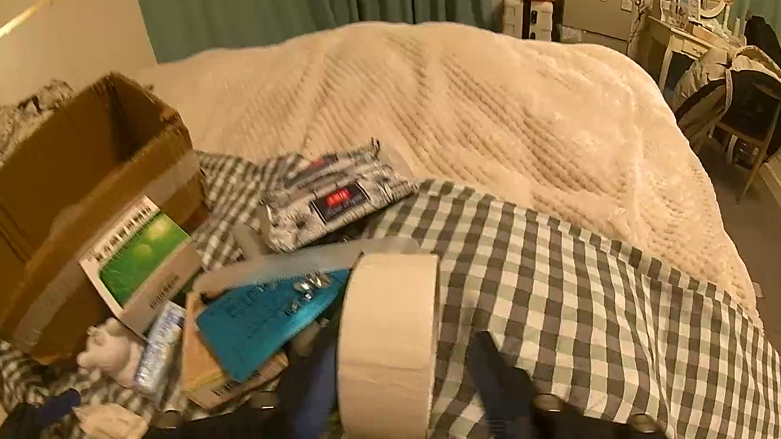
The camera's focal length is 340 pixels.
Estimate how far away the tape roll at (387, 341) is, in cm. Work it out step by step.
Real size ≈ 3.1 cm
Opposite edges: (338, 344), (435, 353)
Apparent size = √((435 − 338)² + (353 − 344)²) = 97 px
Distance from the camera = focal length × real size / apparent size = 340 × 3.1 / 97 = 10.9 cm
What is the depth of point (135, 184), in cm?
21.5
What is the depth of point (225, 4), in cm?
102.8
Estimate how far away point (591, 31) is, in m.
1.301
